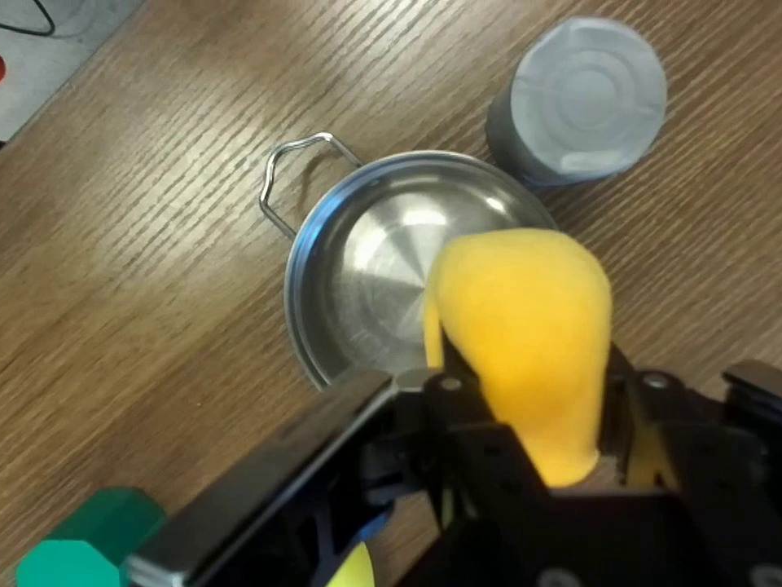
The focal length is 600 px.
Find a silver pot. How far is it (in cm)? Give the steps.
Location: (420, 198)
Edges: (286, 269), (546, 210)
Size in the image = sqrt((546 - 286)^2 + (269 - 210)^2) = 267 px
True size: about 10.1 cm
Distance from the camera = focal length * true size / size in the image = 600 * 10.1 / 267 = 22.7 cm
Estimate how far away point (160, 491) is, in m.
0.259
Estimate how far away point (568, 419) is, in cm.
14.3
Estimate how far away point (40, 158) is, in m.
0.236
